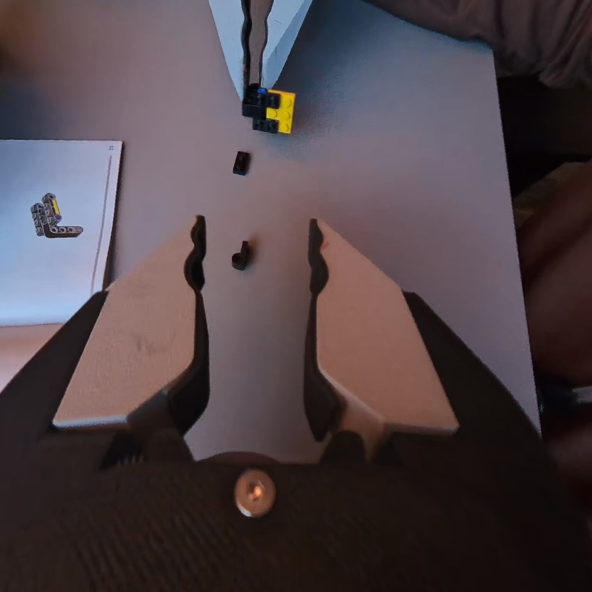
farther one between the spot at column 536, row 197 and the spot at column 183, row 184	spot at column 536, row 197
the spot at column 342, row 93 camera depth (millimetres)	249
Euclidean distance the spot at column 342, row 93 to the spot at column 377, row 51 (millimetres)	57
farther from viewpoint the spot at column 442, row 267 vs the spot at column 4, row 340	spot at column 442, row 267
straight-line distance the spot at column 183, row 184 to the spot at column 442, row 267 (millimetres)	174
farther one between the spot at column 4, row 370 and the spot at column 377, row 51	spot at column 377, row 51
